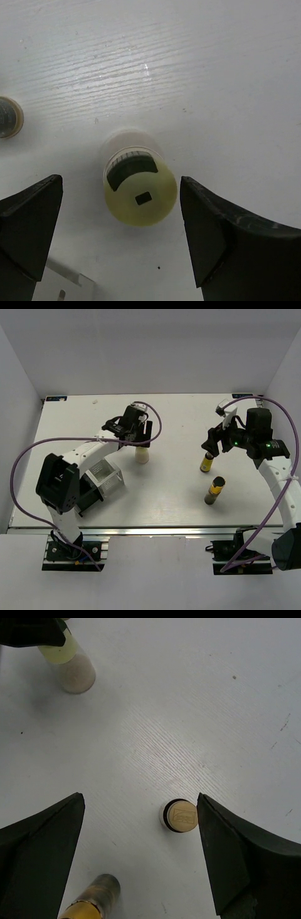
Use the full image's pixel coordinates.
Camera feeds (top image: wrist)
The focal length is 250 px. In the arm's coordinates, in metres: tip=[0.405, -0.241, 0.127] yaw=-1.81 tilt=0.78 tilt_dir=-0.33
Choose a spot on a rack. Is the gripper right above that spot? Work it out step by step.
Rack: pixel (68, 285)
Where the gripper would land: (119, 179)
Offset right in the image ~ -0.047 m
Offset up in the image ~ -0.127 m
Image right, in the arm's axes = (cos(yaw), sin(yaw)) = (cos(-1.81), sin(-1.81)) = (-0.237, -0.972)
Image up, in the arm's axes = (-sin(yaw), cos(yaw)) = (0.972, -0.237)
Move = offset right * image right + offset up * image up = -0.047 * (-0.237, -0.972) + (-0.127) * (0.972, -0.237) = (-0.112, 0.076) m
New position = tip + move = (0.405, -0.241) + (-0.112, 0.076) = (0.293, -0.165) m
Distance to move = sqrt((-0.112)**2 + 0.076**2) = 0.135 m
Lined up (within 0.02 m)? 0.135 >= 0.02, so no
